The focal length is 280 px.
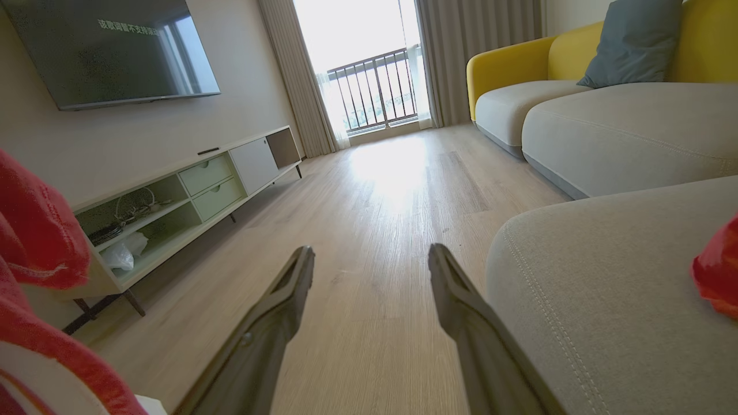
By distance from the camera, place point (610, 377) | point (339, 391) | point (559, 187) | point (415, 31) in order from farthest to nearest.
point (415, 31) → point (559, 187) → point (339, 391) → point (610, 377)

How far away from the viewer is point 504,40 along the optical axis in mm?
2965

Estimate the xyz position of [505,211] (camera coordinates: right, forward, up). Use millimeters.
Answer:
(580, 1199, -20)

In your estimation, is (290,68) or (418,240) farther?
(290,68)

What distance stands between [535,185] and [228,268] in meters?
1.525

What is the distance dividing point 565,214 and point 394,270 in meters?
0.665

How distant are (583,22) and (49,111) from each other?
133.41 inches

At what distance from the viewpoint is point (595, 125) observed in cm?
86.3

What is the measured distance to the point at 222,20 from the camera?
2464 mm

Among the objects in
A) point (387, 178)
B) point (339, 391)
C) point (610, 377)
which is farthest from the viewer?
point (387, 178)

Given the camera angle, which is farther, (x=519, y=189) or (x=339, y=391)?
(x=519, y=189)

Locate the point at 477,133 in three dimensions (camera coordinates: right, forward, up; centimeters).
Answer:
(99.8, 259.3, 66.5)

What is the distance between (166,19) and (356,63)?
2045 mm

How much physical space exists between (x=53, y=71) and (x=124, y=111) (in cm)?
38.1

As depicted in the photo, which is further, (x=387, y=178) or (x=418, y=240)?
(x=387, y=178)

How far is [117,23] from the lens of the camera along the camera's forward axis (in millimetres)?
1431

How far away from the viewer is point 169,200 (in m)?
1.467

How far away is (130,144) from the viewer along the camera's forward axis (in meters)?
1.513

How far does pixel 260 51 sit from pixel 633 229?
345.4 cm

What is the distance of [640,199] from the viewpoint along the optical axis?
404mm

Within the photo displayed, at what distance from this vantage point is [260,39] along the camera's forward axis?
305.8 cm

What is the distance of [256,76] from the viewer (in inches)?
111.86

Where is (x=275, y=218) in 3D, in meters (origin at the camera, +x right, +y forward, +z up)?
(-0.612, 1.894, -0.077)
